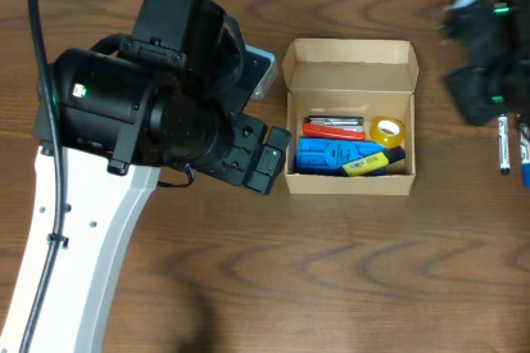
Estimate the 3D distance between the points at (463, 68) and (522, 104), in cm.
14.9
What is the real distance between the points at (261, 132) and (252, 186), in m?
0.054
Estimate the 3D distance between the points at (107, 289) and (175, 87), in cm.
14.5
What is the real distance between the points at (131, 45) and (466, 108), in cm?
36.7
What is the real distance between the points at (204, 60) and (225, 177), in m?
0.121
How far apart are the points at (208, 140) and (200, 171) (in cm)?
5.7
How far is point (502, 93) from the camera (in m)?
0.611
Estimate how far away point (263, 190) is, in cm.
55.0
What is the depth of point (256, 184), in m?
0.552
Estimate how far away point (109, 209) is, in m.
0.369
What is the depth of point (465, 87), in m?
0.648
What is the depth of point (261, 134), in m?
0.537
